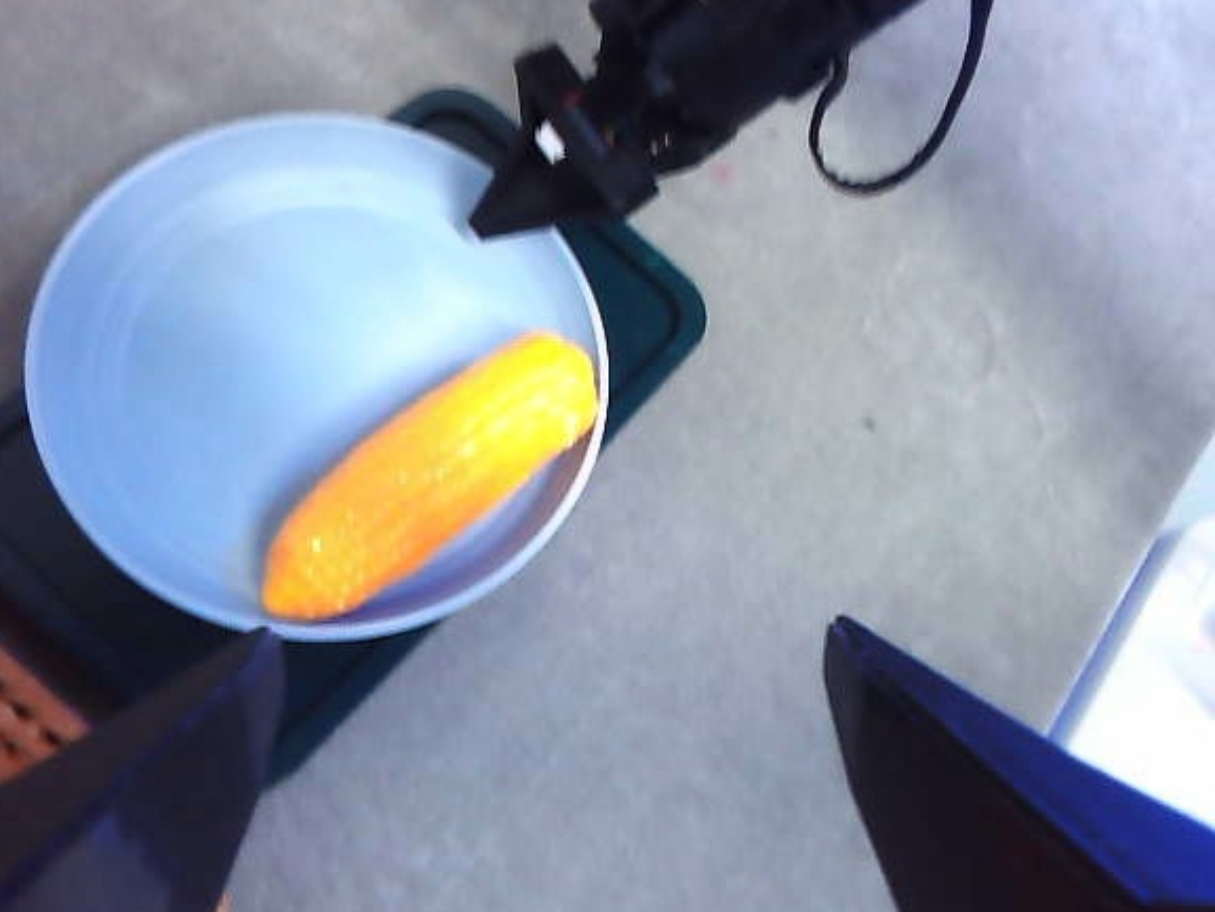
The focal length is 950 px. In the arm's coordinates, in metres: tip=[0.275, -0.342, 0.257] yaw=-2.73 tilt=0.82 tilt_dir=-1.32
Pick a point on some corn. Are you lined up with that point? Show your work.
Corn: at (439, 468)
Where the gripper would land, going straight down: (451, 793)
Offset right in the image ~ -0.012 m
Offset up in the image ~ 0.098 m
Image right, in the arm's axes = (cos(yaw), sin(yaw)) = (cos(-2.73), sin(-2.73)) = (-0.916, -0.400)
Image up, in the arm's axes = (-sin(yaw), cos(yaw)) = (0.400, -0.916)
Move = offset right * image right + offset up * image up = -0.012 * (-0.916, -0.400) + 0.098 * (0.400, -0.916) = (0.050, -0.085) m
New position = tip + move = (0.275, -0.342) + (0.050, -0.085) = (0.325, -0.427) m
Length of the move = sqrt(0.050**2 + (-0.085)**2) = 0.099 m
Lined up (within 0.02 m)? 0.099 >= 0.02, so no
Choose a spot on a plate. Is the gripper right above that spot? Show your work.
Plate: at (228, 314)
Where the gripper would land, going straight down: (451, 793)
Offset right in the image ~ -0.094 m
Offset up in the image ~ 0.170 m
Image right, in the arm's axes = (cos(yaw), sin(yaw)) = (cos(-2.73), sin(-2.73)) = (-0.916, -0.400)
Image up, in the arm's axes = (-sin(yaw), cos(yaw)) = (0.400, -0.916)
Move = offset right * image right + offset up * image up = -0.094 * (-0.916, -0.400) + 0.170 * (0.400, -0.916) = (0.154, -0.118) m
New position = tip + move = (0.275, -0.342) + (0.154, -0.118) = (0.429, -0.460) m
Length of the move = sqrt(0.154**2 + (-0.118)**2) = 0.194 m
Lined up (within 0.02 m)? 0.194 >= 0.02, so no
